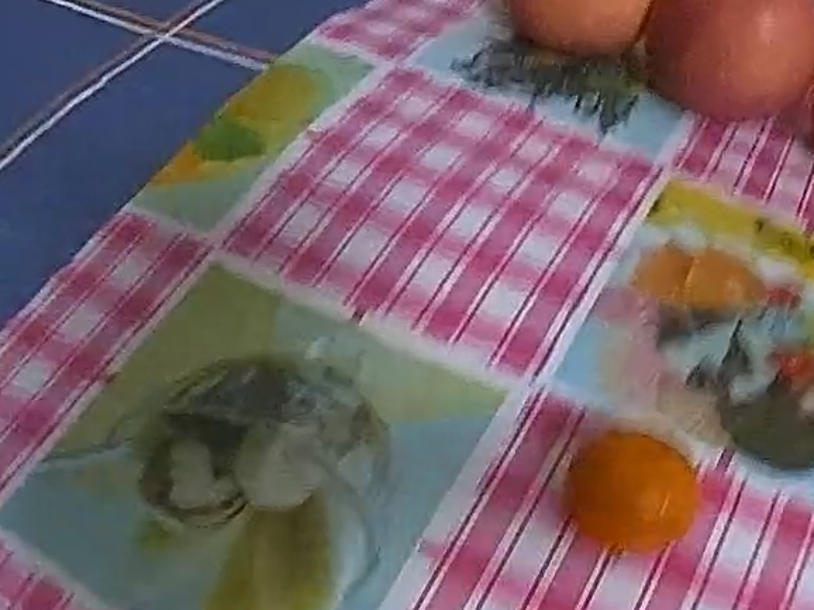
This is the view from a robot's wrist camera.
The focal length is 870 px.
The estimated depth of the small orange at <628, 496> from the camera is 22 cm.
The small orange at <628, 496> has a width of 3 cm.
